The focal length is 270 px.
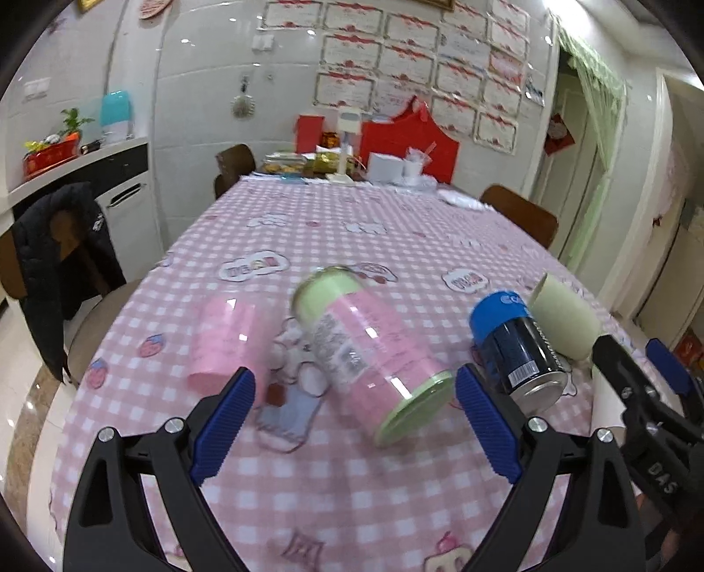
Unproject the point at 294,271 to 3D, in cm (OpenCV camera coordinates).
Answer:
(-7.4, -2.9, 33.7)

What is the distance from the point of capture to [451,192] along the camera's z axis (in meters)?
0.786

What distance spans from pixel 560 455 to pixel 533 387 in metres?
0.136

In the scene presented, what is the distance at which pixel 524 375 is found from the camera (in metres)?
0.170

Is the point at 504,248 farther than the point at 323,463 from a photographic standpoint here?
Yes

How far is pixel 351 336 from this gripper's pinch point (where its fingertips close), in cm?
4.3

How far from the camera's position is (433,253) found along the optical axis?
442 millimetres

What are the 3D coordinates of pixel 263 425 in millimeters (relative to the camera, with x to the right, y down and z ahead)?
(-64, 93, 170)

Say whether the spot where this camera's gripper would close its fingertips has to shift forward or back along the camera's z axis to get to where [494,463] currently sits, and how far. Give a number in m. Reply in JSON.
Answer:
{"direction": "back", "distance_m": 0.060}

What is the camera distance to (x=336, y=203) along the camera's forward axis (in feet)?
1.932

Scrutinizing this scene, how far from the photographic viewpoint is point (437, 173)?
1.062 meters

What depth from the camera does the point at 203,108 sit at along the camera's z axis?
0.912 meters

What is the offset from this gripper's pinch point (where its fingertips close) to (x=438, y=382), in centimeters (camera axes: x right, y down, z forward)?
(4.8, 1.5, 1.2)

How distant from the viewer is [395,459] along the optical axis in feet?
0.536

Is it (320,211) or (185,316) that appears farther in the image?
(320,211)

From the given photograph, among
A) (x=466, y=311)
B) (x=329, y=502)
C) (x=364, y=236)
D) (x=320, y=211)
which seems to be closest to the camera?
(x=329, y=502)

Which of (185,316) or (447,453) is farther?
(185,316)

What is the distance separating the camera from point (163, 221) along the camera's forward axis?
1.210 meters

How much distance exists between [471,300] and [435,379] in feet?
0.764

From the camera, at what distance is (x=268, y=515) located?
117mm

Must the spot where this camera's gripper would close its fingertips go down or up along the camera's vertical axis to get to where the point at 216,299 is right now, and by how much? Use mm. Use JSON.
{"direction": "up", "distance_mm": 31}

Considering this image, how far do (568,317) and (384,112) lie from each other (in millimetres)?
1197

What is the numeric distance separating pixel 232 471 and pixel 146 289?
9.43 inches

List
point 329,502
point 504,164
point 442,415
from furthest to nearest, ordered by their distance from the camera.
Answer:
1. point 504,164
2. point 442,415
3. point 329,502

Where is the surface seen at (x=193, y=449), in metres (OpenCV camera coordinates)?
(-0.047, 0.046, 0.061)

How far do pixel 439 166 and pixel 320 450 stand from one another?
1.167 metres

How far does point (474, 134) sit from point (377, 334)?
1.427 metres
